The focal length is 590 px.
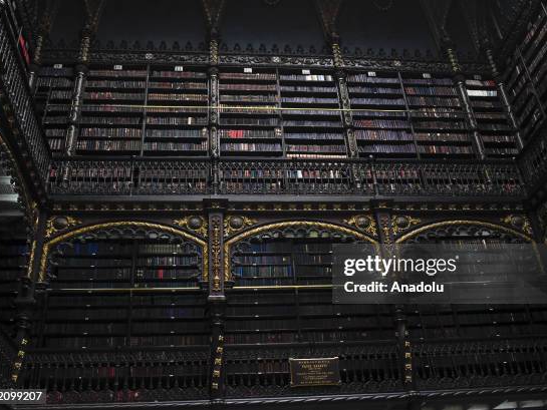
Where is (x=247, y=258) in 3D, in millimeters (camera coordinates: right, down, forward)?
(-316, 644, 7111)

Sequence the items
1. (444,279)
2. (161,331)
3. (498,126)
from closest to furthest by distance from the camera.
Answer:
(444,279) < (161,331) < (498,126)

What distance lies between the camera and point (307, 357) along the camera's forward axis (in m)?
6.07

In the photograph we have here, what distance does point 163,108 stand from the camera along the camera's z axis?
798 centimetres

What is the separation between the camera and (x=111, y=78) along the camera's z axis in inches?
328

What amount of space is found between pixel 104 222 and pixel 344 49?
480 cm

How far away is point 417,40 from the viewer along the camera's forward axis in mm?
9689

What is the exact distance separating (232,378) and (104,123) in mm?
3810

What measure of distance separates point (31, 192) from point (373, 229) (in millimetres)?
3892

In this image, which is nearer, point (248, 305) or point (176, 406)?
point (176, 406)

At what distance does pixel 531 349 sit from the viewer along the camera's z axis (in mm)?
6401

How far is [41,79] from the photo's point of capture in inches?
322

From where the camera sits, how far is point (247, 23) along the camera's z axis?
31.2ft

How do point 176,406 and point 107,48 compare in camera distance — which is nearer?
point 176,406

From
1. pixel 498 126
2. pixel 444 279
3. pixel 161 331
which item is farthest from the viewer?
pixel 498 126

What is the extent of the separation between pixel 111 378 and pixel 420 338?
11.0ft

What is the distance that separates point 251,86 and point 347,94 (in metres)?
1.40

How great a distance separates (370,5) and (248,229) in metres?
5.19

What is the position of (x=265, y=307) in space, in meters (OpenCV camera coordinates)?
(-0.09, 1.19, 6.82)

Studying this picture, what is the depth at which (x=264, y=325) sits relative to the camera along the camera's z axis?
668 centimetres

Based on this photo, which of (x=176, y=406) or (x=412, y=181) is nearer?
(x=176, y=406)

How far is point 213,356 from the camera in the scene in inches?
236

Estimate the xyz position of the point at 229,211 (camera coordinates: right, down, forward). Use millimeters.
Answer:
(-519, 71, 6902)
